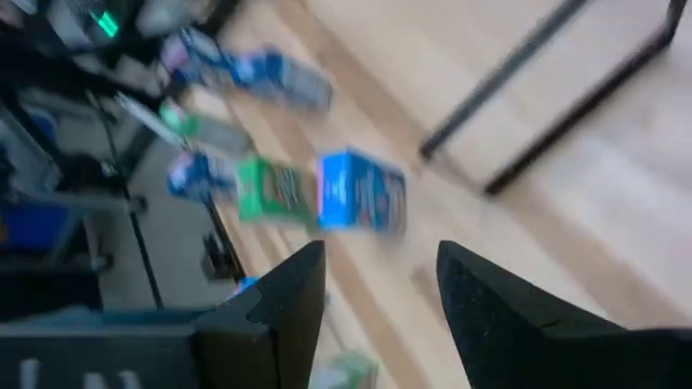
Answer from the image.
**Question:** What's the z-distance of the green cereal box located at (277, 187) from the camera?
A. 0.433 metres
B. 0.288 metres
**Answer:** A. 0.433 metres

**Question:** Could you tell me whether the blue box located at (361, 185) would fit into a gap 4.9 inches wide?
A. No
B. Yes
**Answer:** B. Yes

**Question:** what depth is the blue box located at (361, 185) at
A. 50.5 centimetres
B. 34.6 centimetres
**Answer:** B. 34.6 centimetres

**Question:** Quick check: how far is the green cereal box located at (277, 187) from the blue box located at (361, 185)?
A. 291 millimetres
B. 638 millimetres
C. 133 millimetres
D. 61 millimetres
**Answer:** C. 133 millimetres

